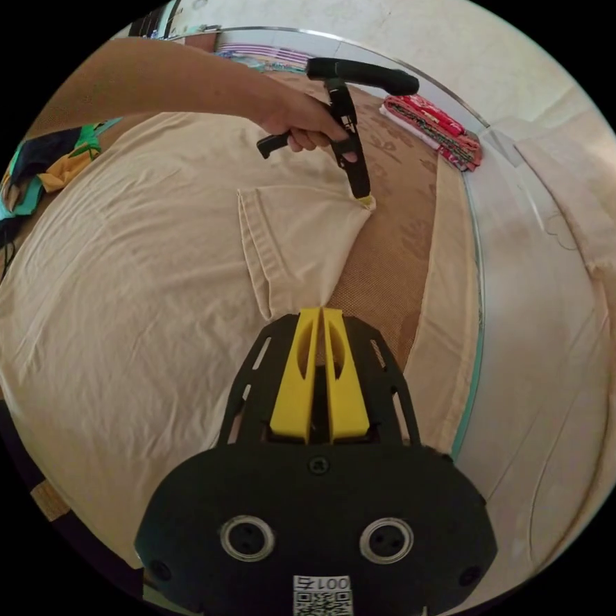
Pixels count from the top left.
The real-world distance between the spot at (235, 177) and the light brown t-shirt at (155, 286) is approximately twenty-two centimetres.
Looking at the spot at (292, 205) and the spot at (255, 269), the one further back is the spot at (292, 205).
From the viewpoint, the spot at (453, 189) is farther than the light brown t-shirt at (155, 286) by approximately thirty-four centimetres.
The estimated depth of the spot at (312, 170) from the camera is thirty-two centimetres.
